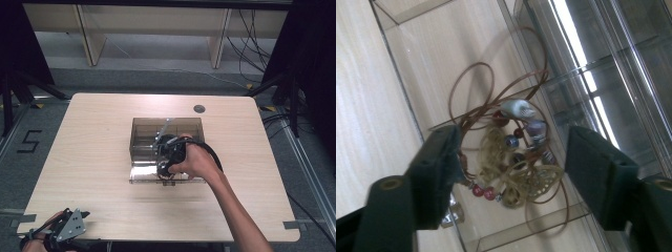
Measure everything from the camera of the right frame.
The depth at point (x=378, y=43) is 19.8 cm.
Point (x=519, y=87) has a depth from the camera of 20.5 cm.
From the viewpoint of this photo, point (x=637, y=25) is 21.2 cm away.
The depth at point (x=552, y=173) is 12.8 cm.
Relative to the camera, point (x=375, y=77) sits at a depth of 19.6 cm.
The distance from the camera to point (x=562, y=98) is 20.7 cm.
